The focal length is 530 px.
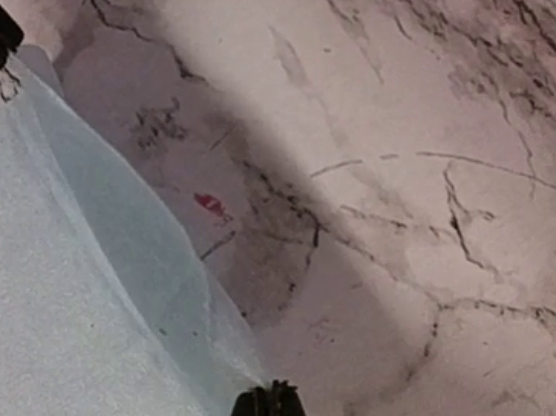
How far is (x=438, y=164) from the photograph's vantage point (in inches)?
5.59

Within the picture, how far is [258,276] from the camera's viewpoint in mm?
143

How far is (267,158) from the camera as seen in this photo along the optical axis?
0.145 meters

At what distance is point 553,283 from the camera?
5.46 inches

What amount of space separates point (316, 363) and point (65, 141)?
96 mm

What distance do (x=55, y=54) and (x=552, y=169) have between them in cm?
15.4

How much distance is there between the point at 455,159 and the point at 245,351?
0.256 ft

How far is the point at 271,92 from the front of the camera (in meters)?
0.145

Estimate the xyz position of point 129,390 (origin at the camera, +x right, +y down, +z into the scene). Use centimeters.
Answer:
(-4.2, 5.3, 14.2)

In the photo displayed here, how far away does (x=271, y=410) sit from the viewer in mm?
88

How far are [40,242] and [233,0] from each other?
9.2cm

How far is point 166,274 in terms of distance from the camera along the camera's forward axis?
14.4 cm

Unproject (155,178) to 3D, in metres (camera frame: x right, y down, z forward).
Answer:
(-0.034, -0.008, 0.146)

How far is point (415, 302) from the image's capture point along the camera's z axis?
0.141 meters

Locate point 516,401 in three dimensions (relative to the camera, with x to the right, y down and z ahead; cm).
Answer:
(6.9, 5.8, 13.7)

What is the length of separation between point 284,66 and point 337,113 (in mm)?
20

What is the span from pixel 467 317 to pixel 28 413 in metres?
0.133

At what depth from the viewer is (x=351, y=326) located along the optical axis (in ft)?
0.463
